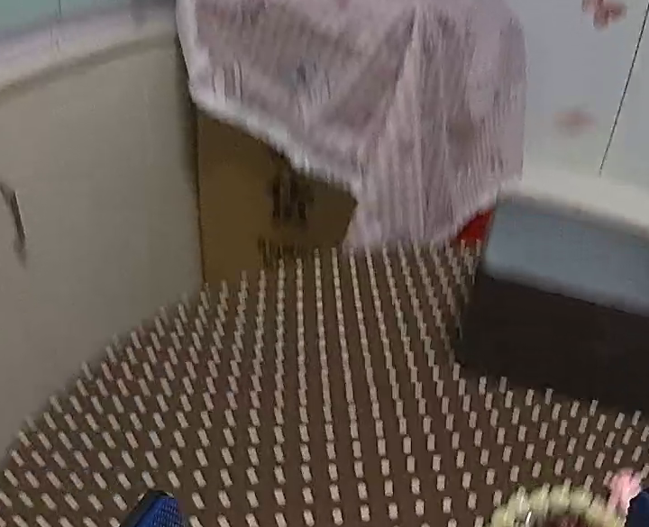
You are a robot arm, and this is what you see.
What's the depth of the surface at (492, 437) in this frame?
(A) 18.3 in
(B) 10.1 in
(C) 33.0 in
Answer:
B
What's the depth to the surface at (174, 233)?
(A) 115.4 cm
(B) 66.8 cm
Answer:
A
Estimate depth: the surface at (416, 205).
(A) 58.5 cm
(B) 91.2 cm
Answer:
B
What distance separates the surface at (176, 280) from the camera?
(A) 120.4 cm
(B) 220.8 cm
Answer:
A
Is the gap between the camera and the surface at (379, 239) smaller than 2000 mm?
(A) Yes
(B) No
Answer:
A
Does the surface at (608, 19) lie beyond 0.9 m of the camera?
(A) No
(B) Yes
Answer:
B
